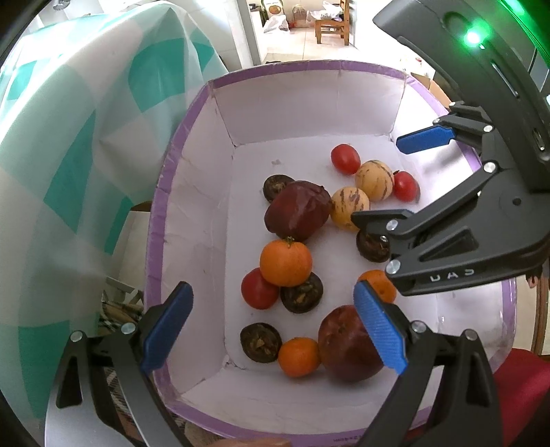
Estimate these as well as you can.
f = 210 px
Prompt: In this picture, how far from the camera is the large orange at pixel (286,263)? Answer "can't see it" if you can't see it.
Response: ~0.172 m

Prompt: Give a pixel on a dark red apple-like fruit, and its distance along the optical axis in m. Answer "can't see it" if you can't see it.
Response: (347,344), 0.138 m

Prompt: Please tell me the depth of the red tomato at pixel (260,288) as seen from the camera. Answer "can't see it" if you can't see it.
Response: ~0.191 m

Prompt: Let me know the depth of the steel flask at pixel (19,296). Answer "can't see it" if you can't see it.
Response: can't see it

